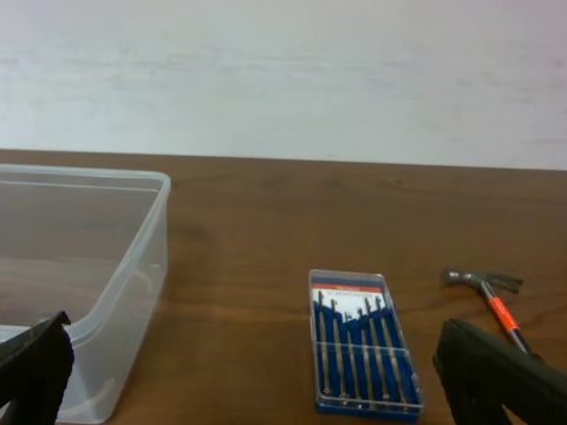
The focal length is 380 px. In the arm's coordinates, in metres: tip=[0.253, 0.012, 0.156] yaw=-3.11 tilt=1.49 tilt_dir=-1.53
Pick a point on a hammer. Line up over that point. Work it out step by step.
Hammer: at (475, 279)
Spot straight below the gripper: below the picture
Error right in the picture ≈ 0.211 m
Error up in the picture ≈ 0.220 m
Picture right, in the arm's axes = (cos(yaw), sin(yaw)) = (cos(-3.11), sin(-3.11)) = (-1.000, -0.032)
Picture up, in the arm's axes = (-sin(yaw), cos(yaw)) = (0.032, -1.000)
Move = error right · picture right + error up · picture up = 0.211 · (-1.000, -0.032) + 0.220 · (0.032, -1.000) = (-0.204, -0.227) m
Target = tip + move = (0.253, 0.012) + (-0.204, -0.227) = (0.049, -0.215) m
Distance to move = √((-0.204)² + (-0.227)²) = 0.305 m
Lined up before moving (within 0.02 m)? 0.305 ≥ 0.02, so no
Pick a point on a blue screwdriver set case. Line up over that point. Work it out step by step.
Blue screwdriver set case: at (365, 373)
Spot straight below the gripper: below the picture
Error right in the picture ≈ 0.080 m
Error up in the picture ≈ 0.115 m
Picture right, in the arm's axes = (cos(yaw), sin(yaw)) = (cos(-3.11), sin(-3.11)) = (-1.000, -0.032)
Picture up, in the arm's axes = (-sin(yaw), cos(yaw)) = (0.032, -1.000)
Move = error right · picture right + error up · picture up = 0.080 · (-1.000, -0.032) + 0.115 · (0.032, -1.000) = (-0.076, -0.118) m
Target = tip + move = (0.253, 0.012) + (-0.076, -0.118) = (0.177, -0.106) m
Distance to move = √((-0.076)² + (-0.118)²) = 0.140 m
Lined up before moving (within 0.02 m)? 0.140 ≥ 0.02, so no
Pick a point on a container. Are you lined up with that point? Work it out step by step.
Container: at (15, 242)
Spot straight below the gripper: below the picture
Error right in the picture ≈ -0.232 m
Error up in the picture ≈ 0.239 m
Picture right, in the arm's axes = (cos(yaw), sin(yaw)) = (cos(-3.11), sin(-3.11)) = (-1.000, -0.032)
Picture up, in the arm's axes = (-sin(yaw), cos(yaw)) = (0.032, -1.000)
Move = error right · picture right + error up · picture up = -0.232 · (-1.000, -0.032) + 0.239 · (0.032, -1.000) = (0.240, -0.232) m
Target = tip + move = (0.253, 0.012) + (0.240, -0.232) = (0.493, -0.220) m
Distance to move = √(0.240² + (-0.232)²) = 0.334 m
Lined up (within 0.02 m)? 0.334 ≥ 0.02, so no
